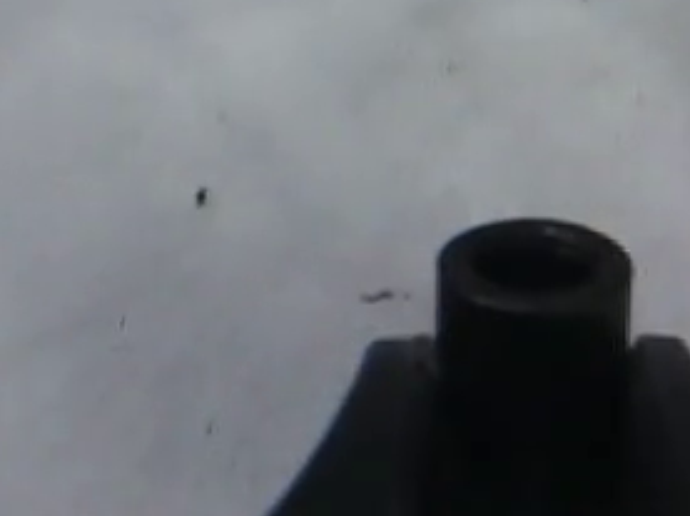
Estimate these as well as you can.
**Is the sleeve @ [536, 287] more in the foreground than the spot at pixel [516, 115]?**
Yes.

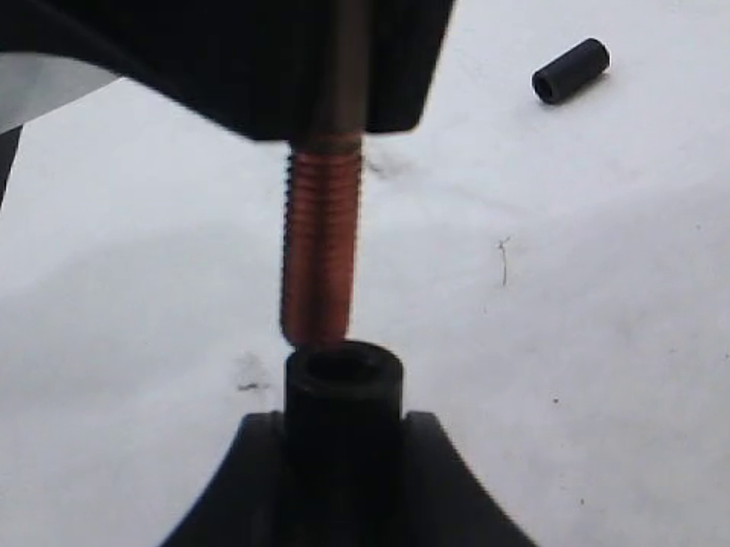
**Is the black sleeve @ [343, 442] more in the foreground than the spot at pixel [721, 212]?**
Yes.

